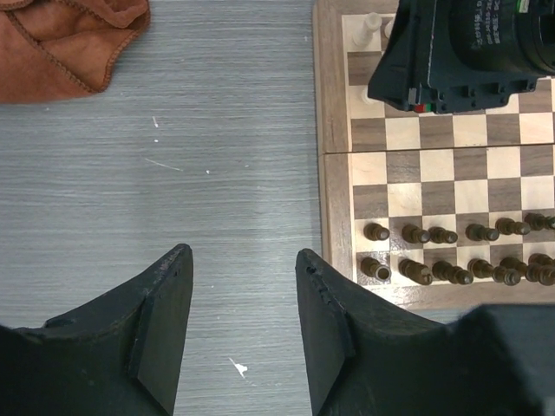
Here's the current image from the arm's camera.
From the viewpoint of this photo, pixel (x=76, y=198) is 33.5 centimetres away.
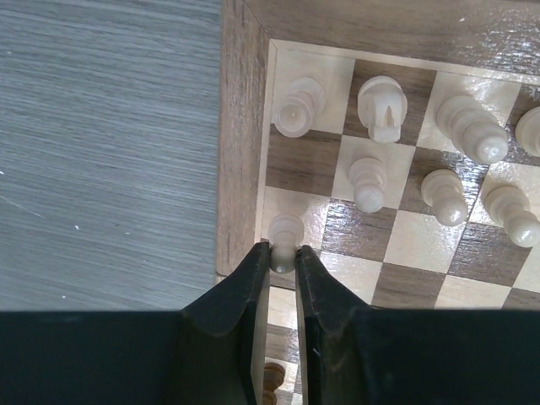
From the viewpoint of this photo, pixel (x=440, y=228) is 16.0 centimetres away.
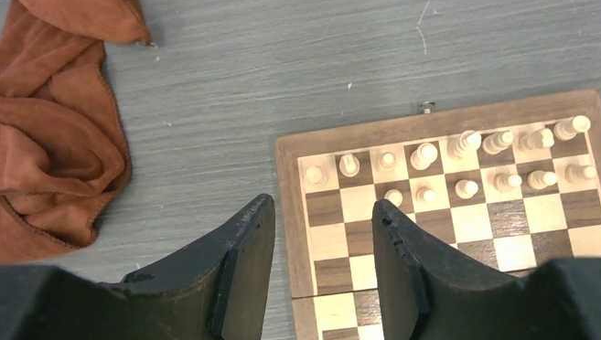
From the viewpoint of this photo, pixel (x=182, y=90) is 41.2 centimetres away.
